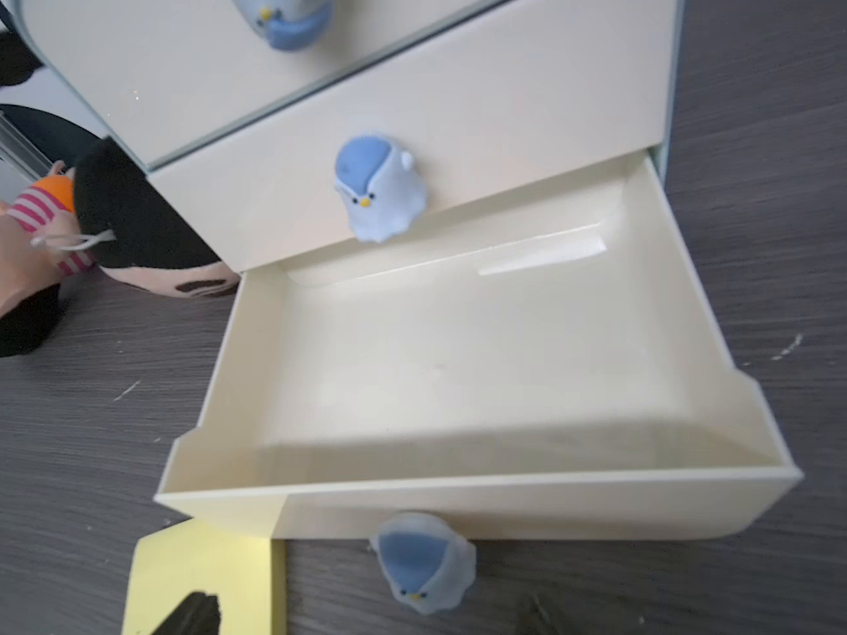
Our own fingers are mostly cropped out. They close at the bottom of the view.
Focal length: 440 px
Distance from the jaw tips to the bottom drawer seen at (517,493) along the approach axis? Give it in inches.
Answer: 0.8 in
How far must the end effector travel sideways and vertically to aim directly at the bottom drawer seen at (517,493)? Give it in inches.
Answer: right: 1.3 in and up: 0.5 in
